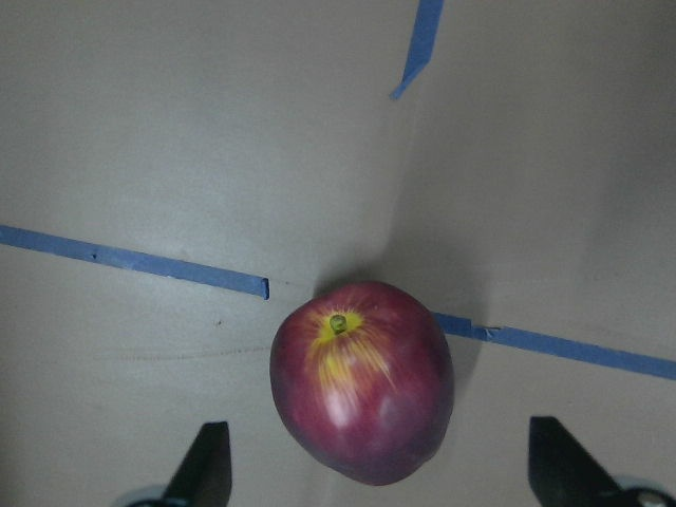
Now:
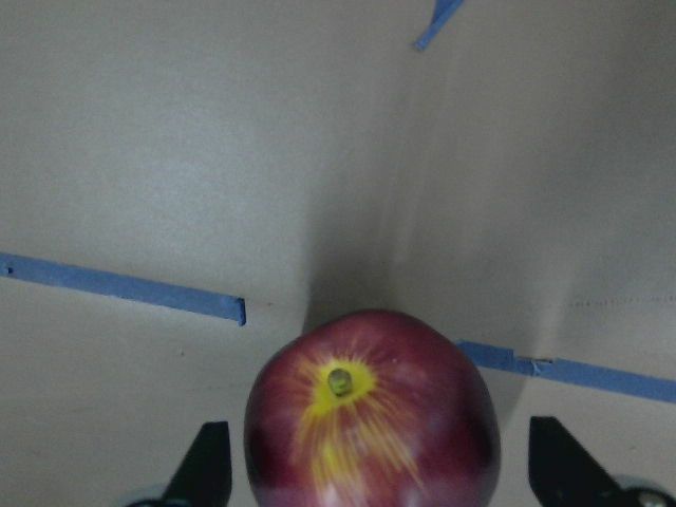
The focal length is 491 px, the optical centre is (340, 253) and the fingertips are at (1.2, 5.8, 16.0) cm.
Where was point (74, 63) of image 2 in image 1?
[151, 107]
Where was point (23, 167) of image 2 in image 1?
[110, 179]
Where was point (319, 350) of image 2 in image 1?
[324, 306]
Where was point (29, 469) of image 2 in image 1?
[92, 422]
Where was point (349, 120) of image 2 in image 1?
[346, 148]
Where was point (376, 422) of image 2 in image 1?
[362, 341]
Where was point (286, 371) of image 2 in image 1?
[301, 318]
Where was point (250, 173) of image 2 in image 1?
[276, 184]
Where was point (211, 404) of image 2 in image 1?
[240, 362]
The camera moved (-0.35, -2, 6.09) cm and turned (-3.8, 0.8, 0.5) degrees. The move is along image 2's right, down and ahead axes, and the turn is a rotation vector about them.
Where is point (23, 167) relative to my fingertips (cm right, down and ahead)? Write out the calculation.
Same point in image 1: (110, 179)
Lens distortion: small
With the camera's turn undone = (110, 179) rotated by (3.8, -0.8, -0.5) degrees = (98, 147)
Disparity in x = 98 - 23 = 75 px
Pixels from centre = 98 - 340 = -242 px
Depth = (focal length * move right - pixels from centre * move ahead) / disparity = (491 * (-0.35) - (-242) * 6.09) / 75 = (-171.85 - (-1473.78)) / 75 = 1301.93 / 75 = 17.4 cm
Right of the camera = (x - centre x) * depth / focal length = (23 - 340) * 17.4 / 491 = -11.2 cm
Down from the camera = (y - centre y) * depth / focal length = (167 - 253) * 17.4 / 491 = -3.0 cm
From the fingertips = (right, down, depth) - fingertips = (-11.2, -3.0, 17.4) - (1.2, 5.8, 16.0) = (-12.4, -8.8, 1.4) cm
Between the fingers? no
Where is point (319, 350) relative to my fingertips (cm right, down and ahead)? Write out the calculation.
Same point in image 1: (324, 306)
Lens distortion: small
With the camera's turn undone = (324, 306) rotated by (3.8, -0.8, -0.5) degrees = (318, 273)
Disparity in y = 273 - 350 = -77 px
Pixels from centre = 273 - 253 = 20 px
Depth = (focal length * move down - pixels from centre * move ahead) / disparity = (491 * (-2) - 20 * 6.09) / (-77) = (-982 - 121.8) / (-77) = -1103.8 / (-77) = 14.3 cm
Right of the camera = (x - centre x) * depth / focal length = (319 - 340) * 14.3 / 491 = -0.6 cm
Down from the camera = (y - centre y) * depth / focal length = (350 - 253) * 14.3 / 491 = 2.8 cm
From the fingertips = (right, down, depth) - fingertips = (-0.6, 2.8, 14.3) - (1.2, 5.8, 16.0) = (-1.8, -3.0, -1.7) cm
Between the fingers? no
